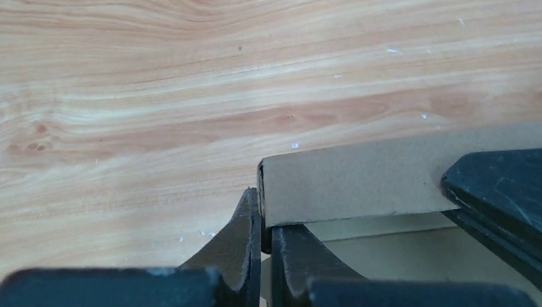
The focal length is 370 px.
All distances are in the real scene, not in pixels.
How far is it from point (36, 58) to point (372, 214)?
21.9 cm

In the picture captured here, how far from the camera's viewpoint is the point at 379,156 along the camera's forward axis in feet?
0.360

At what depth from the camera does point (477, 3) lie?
20.5cm

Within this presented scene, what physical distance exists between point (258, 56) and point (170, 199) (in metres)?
0.092

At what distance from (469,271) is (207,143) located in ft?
0.474

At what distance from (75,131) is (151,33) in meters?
0.072

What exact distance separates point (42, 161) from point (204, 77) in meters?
0.102

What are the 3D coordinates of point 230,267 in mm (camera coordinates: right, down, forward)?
(-8, 24, 77)

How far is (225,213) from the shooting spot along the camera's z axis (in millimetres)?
193

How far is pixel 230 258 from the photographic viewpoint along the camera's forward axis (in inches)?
3.26

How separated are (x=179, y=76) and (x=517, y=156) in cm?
17.0

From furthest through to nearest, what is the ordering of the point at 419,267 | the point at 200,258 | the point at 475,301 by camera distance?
the point at 419,267 → the point at 200,258 → the point at 475,301

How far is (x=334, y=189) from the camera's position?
10.8cm

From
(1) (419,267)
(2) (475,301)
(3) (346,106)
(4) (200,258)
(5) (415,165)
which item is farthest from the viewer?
(3) (346,106)

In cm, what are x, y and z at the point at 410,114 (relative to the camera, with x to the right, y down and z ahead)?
(7.3, -2.0, 19.5)

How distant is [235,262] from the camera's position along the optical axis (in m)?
0.080

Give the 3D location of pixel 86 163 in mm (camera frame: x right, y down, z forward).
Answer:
(-102, 5, 205)

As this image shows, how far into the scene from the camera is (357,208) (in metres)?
0.105

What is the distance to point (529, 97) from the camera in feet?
0.629

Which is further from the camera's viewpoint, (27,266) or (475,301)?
(27,266)

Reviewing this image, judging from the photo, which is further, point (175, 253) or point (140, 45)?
point (140, 45)

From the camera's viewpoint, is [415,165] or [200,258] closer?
[200,258]

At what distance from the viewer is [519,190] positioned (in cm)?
9.1
